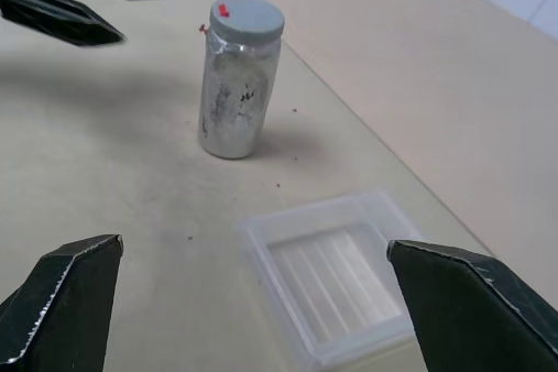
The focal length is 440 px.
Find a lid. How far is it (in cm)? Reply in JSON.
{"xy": [241, 19], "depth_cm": 28.0}
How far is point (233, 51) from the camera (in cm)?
28.2
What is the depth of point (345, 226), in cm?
31.3
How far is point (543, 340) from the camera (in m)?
0.060
